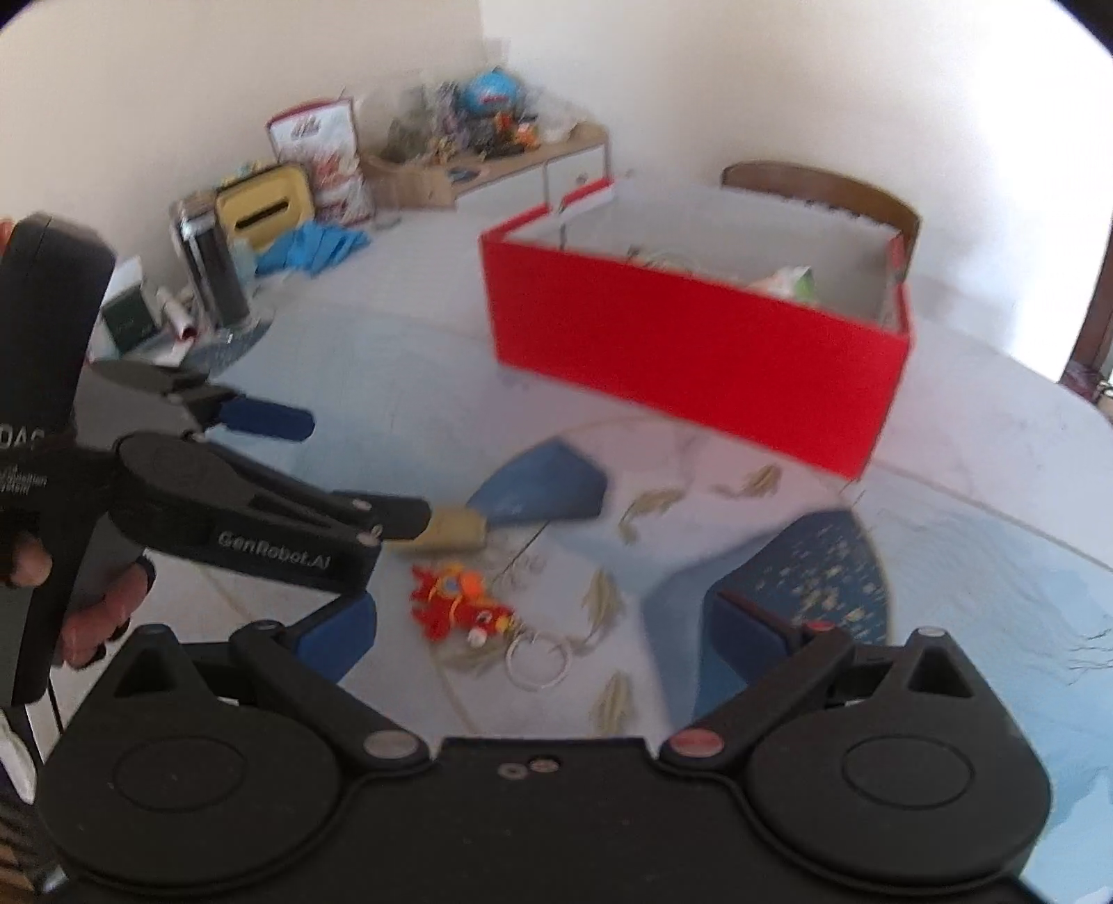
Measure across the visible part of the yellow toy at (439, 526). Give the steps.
Real size ≈ 2.6 cm
Opposite edges: (439, 505), (439, 553)
Apparent size = 553 - 505 = 48 px
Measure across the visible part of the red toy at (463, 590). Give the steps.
Real size ≈ 3.2 cm
Opposite edges: (461, 633), (465, 568)
Apparent size = √((465 - 461)² + (633 - 568)²) = 65 px
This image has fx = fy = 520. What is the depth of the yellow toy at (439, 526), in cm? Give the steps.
Depth = focal length · real size / apparent size = 520 · 2.6 / 48 = 28.2 cm
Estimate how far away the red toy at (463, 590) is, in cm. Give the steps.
Depth = focal length · real size / apparent size = 520 · 3.2 / 65 = 25.6 cm
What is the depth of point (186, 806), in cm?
3.7
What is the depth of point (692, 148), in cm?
102.9
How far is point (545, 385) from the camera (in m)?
0.382
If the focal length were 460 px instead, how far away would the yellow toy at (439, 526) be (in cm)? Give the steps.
Depth = focal length · real size / apparent size = 460 · 2.6 / 48 = 24.9 cm
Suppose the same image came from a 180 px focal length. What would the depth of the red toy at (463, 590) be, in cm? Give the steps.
Depth = focal length · real size / apparent size = 180 · 3.2 / 65 = 8.9 cm
